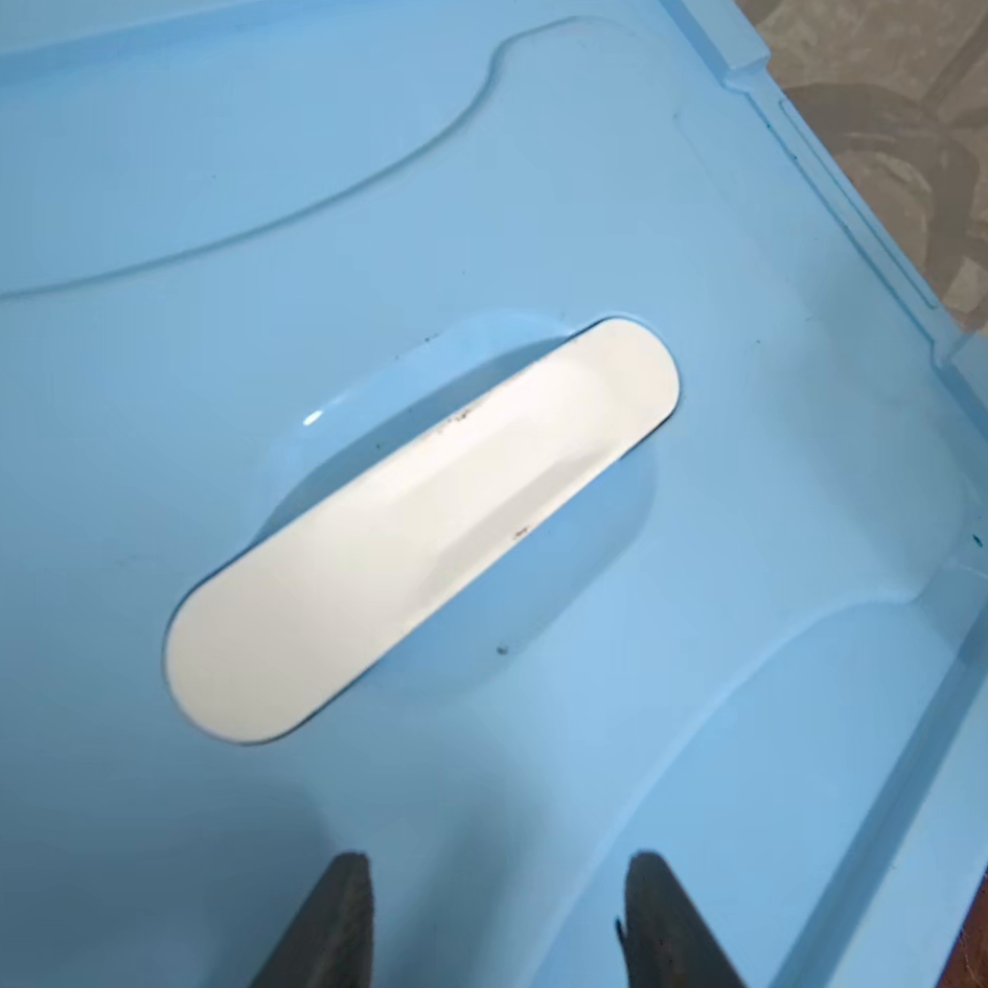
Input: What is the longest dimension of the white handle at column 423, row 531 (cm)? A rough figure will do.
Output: It's 11 centimeters long.
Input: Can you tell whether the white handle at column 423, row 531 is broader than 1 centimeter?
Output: yes
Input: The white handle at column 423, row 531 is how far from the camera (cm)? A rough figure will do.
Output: Looks like 12 centimeters.
